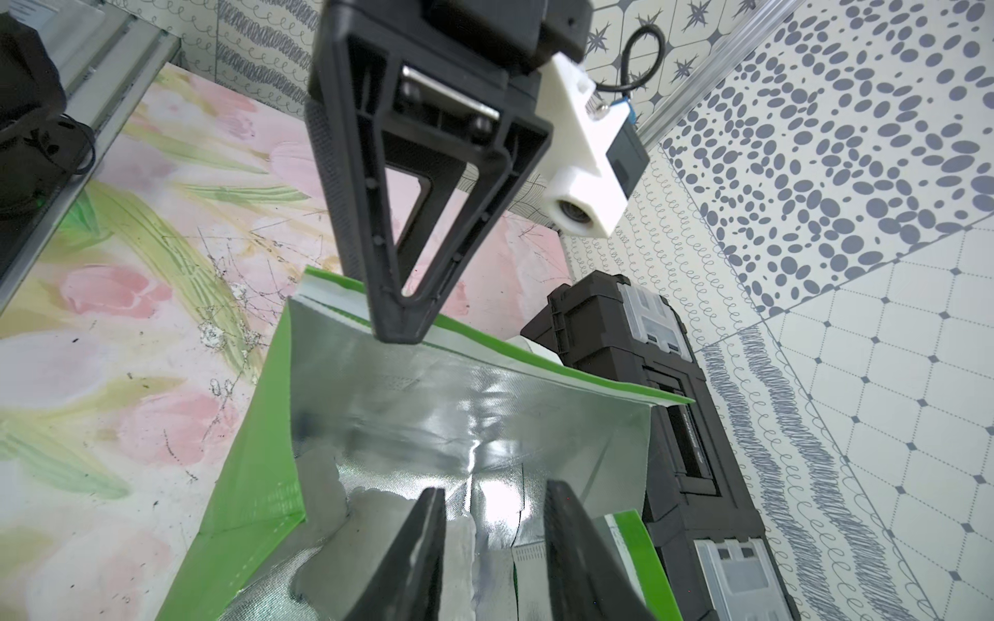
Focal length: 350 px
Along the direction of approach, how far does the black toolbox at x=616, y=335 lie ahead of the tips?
29.4 centimeters
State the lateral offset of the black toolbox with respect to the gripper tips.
14.5 centimeters right
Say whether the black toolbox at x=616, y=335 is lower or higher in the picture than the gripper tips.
higher
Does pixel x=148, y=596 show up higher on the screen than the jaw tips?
no
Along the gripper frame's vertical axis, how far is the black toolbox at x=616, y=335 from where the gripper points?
12.9 centimeters down
